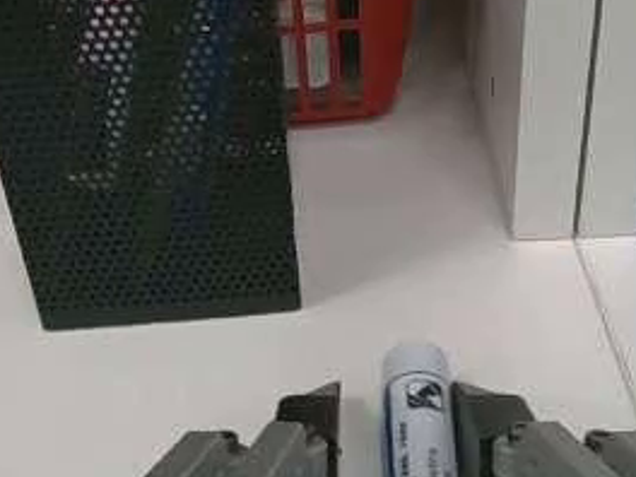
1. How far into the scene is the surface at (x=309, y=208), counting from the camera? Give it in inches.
12.1 inches
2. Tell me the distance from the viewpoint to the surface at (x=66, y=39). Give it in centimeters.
21.6 centimeters
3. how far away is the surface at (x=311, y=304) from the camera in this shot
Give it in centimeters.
26.7 centimeters
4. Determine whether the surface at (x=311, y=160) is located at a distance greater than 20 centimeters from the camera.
yep
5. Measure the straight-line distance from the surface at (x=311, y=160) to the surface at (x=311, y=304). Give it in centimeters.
7.8 centimeters
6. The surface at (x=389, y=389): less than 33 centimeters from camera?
yep
